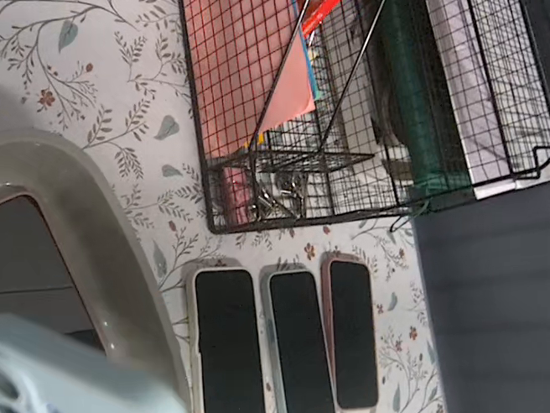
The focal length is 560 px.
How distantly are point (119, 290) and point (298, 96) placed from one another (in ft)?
0.656

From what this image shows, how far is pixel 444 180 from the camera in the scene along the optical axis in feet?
1.991

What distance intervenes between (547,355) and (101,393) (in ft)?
2.285

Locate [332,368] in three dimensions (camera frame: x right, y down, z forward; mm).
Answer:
(56, 156, 604)

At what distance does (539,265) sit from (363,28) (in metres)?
0.349

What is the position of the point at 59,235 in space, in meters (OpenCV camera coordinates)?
(-0.165, 0.020, 0.418)

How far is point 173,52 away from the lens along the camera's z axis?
54.3cm

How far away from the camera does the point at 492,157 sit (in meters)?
0.591

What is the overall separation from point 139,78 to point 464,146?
336 mm

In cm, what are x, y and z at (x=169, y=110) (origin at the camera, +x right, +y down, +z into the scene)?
(-10.2, -8.6, 52.6)

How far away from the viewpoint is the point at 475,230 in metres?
0.782

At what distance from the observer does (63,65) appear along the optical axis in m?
0.457

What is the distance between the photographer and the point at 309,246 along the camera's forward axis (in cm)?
62.4

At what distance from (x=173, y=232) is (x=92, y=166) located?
128mm

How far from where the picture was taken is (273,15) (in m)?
0.467

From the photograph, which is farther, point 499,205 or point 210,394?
point 499,205

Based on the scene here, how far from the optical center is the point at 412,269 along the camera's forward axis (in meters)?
0.754

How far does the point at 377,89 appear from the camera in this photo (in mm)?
640

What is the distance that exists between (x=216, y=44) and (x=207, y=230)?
16.4 centimetres
